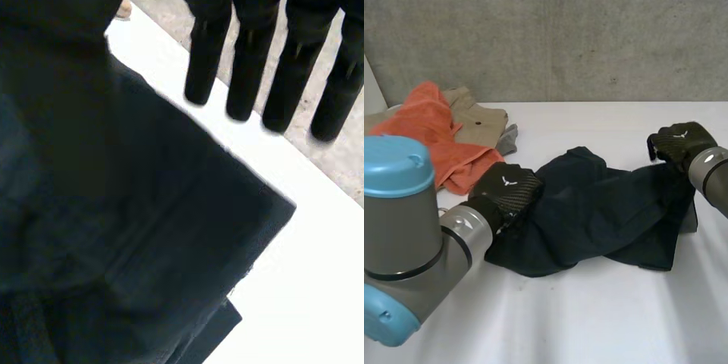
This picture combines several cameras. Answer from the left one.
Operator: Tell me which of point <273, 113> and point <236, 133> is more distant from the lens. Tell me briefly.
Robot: Point <236, 133> is further away.
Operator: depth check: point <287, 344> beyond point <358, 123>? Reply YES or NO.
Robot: NO
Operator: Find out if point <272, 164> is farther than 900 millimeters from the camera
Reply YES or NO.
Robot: NO
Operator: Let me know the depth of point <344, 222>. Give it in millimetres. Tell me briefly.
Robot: Maybe 477 millimeters.
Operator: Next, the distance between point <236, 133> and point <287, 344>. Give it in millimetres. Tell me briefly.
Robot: They're about 319 millimeters apart.
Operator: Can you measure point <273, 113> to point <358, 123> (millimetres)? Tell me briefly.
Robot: 484 millimeters or so.
